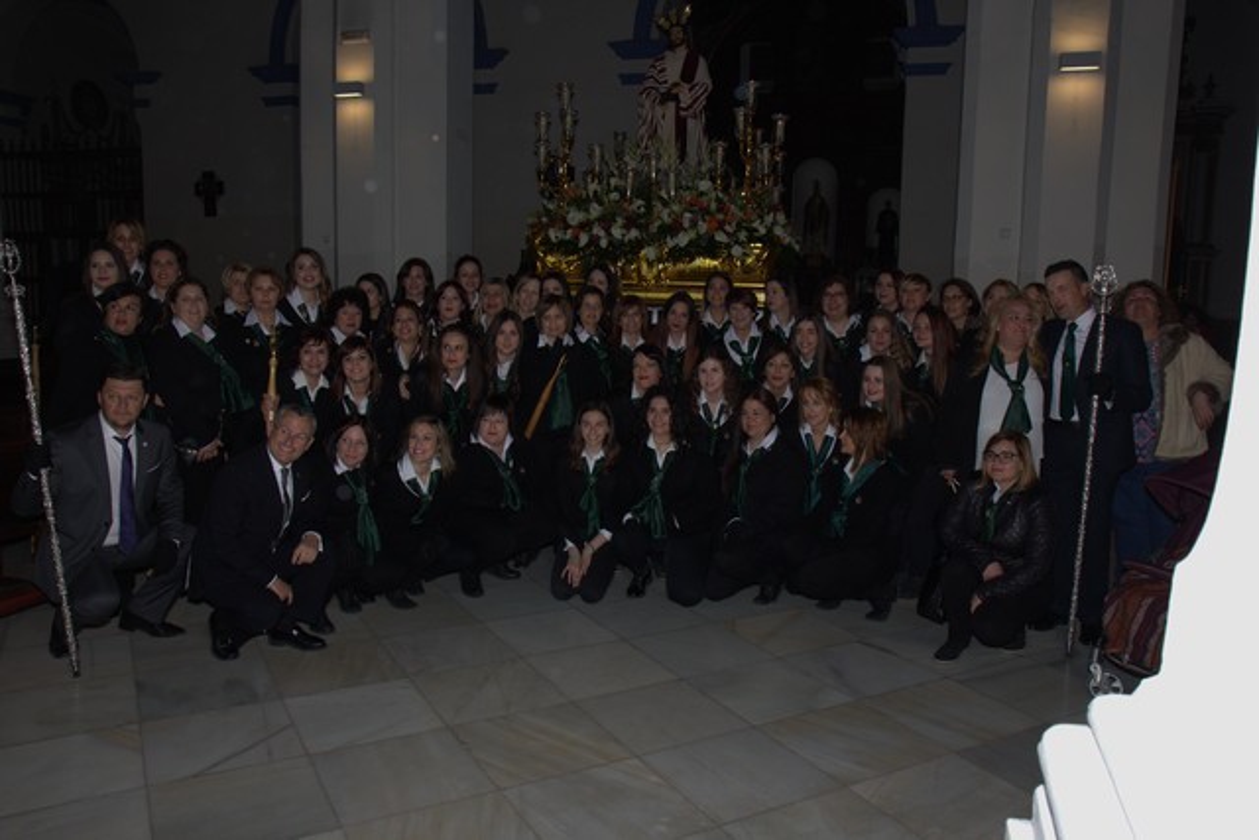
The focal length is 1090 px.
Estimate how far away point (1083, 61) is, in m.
8.13
